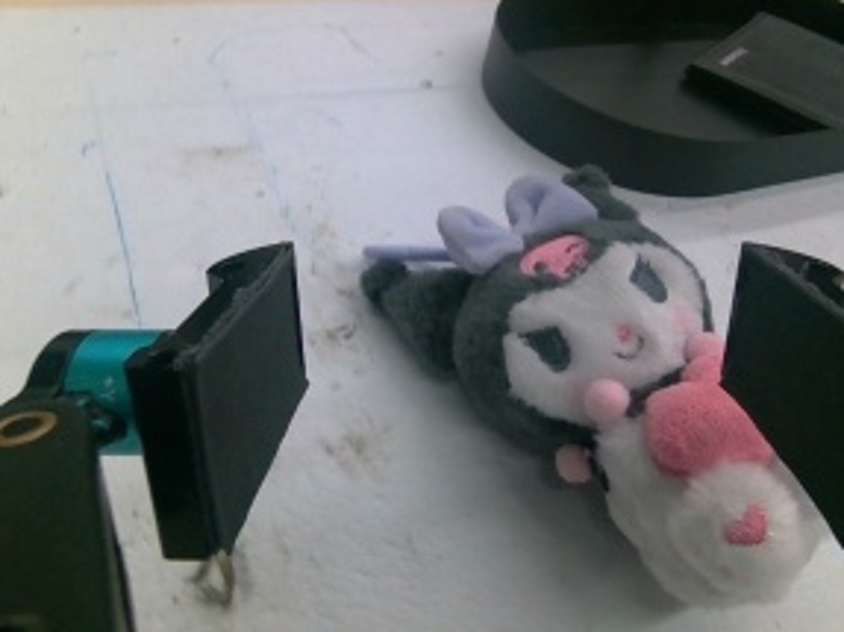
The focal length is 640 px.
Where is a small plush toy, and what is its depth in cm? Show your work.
Position in the image: (560, 318)
Edges: (453, 208), (804, 560)
Span in the image = sqrt((804 - 453)^2 + (560 - 208)^2) = 497 px
Real span ≈ 11.9 cm
Distance = focal length * real span / span in the image = 640 * 11.9 / 497 = 15.3 cm
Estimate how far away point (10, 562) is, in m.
0.05
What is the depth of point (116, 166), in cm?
23.0
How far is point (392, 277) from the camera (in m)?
0.20
